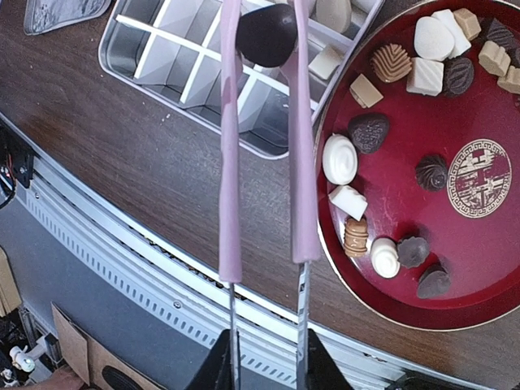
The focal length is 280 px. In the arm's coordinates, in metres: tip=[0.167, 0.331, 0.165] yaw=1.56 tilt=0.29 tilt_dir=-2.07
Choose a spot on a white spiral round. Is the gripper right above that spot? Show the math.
White spiral round: pixel (340, 158)
Spot straight below the gripper: (312, 208)
Error right in the picture ≈ 0.021 m
Error up in the picture ≈ 0.047 m
Picture right, in the arm's axes = (cos(yaw), sin(yaw)) = (cos(1.56), sin(1.56)) = (0.011, 1.000)
Picture up, in the arm's axes = (-sin(yaw), cos(yaw)) = (-1.000, 0.011)
Move = error right × picture right + error up × picture up = 0.021 × (0.011, 1.000) + 0.047 × (-1.000, 0.011) = (-0.047, 0.022) m
Goal = tip + move = (0.167, 0.331) + (-0.047, 0.022) = (0.120, 0.353) m
Distance to move = √((-0.047)² + 0.022²) = 0.052 m
Lined up (within 0.02 m)? 0.052 ≥ 0.02, so no
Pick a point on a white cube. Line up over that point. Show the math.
White cube: pixel (426, 75)
Spot straight below the gripper: (312, 208)
Error right in the picture ≈ 0.088 m
Error up in the picture ≈ 0.112 m
Picture right, in the arm's axes = (cos(yaw), sin(yaw)) = (cos(1.56), sin(1.56)) = (0.011, 1.000)
Picture up, in the arm's axes = (-sin(yaw), cos(yaw)) = (-1.000, 0.011)
Move = error right × picture right + error up × picture up = 0.088 × (0.011, 1.000) + 0.112 × (-1.000, 0.011) = (-0.111, 0.089) m
Goal = tip + move = (0.167, 0.331) + (-0.111, 0.089) = (0.056, 0.420) m
Distance to move = √((-0.111)² + 0.089²) = 0.142 m
Lined up before moving (within 0.02 m)? 0.142 ≥ 0.02, so no
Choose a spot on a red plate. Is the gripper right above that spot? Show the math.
Red plate: pixel (477, 249)
Spot straight below the gripper: (312, 208)
Error right in the picture ≈ 0.166 m
Error up in the picture ≈ -0.035 m
Picture right, in the arm's axes = (cos(yaw), sin(yaw)) = (cos(1.56), sin(1.56)) = (0.011, 1.000)
Picture up, in the arm's axes = (-sin(yaw), cos(yaw)) = (-1.000, 0.011)
Move = error right × picture right + error up × picture up = 0.166 × (0.011, 1.000) + (-0.035) × (-1.000, 0.011) = (0.037, 0.166) m
Goal = tip + move = (0.167, 0.331) + (0.037, 0.166) = (0.204, 0.497) m
Distance to move = √(0.037² + 0.166²) = 0.170 m
Lined up (within 0.02 m)? 0.170 ≥ 0.02, so no
